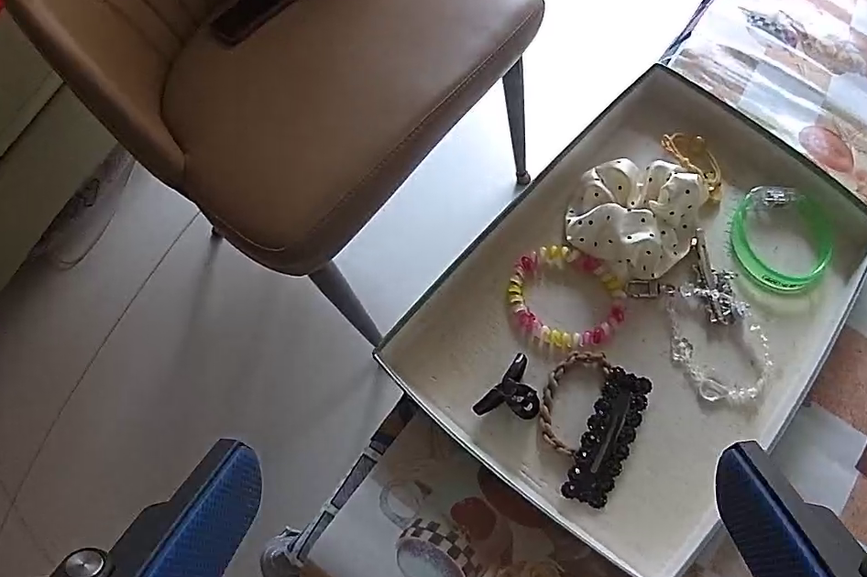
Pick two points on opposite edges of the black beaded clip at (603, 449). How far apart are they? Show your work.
True size: about 7.8 cm
Edges: (583, 501), (633, 375)
Size in pixels = sqrt((633 - 583)^2 + (501 - 375)^2) = 136 px
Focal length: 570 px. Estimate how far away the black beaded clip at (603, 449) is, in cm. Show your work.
Distance = focal length * true size / size in pixels = 570 * 7.8 / 136 = 32.7 cm
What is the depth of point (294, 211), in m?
0.541
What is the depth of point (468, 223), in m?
1.030
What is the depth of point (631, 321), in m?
0.343
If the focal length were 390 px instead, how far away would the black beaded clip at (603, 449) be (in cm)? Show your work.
Distance = focal length * true size / size in pixels = 390 * 7.8 / 136 = 22.4 cm
